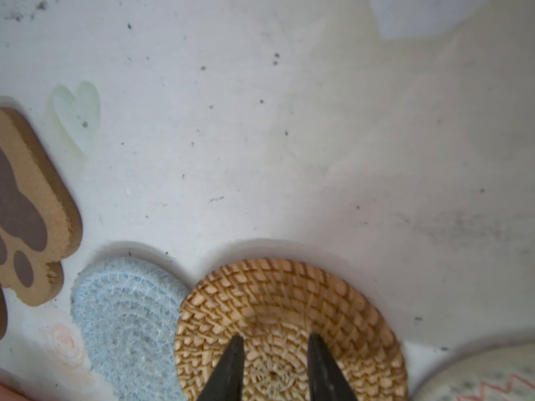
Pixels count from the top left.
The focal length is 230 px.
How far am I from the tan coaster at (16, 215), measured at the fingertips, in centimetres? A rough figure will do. 18 centimetres away.
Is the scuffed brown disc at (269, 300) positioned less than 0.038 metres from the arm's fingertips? Yes
